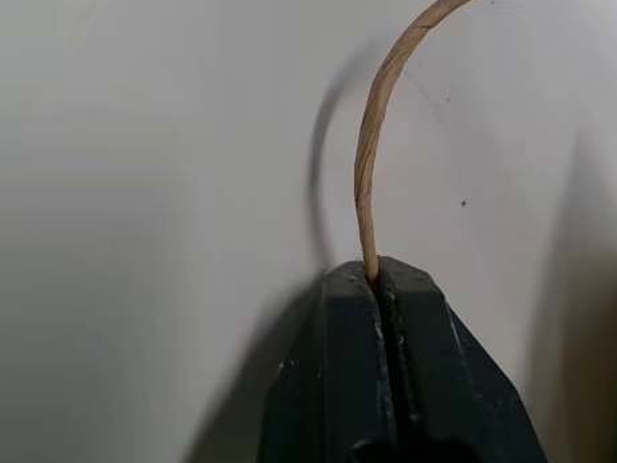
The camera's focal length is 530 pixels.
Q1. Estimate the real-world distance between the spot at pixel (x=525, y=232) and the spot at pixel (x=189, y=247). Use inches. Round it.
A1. My estimate is 4 inches.

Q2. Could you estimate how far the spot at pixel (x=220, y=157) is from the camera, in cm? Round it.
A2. The spot at pixel (x=220, y=157) sits about 8 centimetres away.

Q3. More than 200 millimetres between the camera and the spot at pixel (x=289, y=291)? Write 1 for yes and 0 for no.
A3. 0

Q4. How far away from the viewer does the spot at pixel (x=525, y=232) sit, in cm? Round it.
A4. Close to 14 centimetres.

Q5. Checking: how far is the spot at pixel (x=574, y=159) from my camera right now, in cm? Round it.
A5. 17 centimetres.

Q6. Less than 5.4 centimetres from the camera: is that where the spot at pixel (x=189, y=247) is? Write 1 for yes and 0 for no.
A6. 0

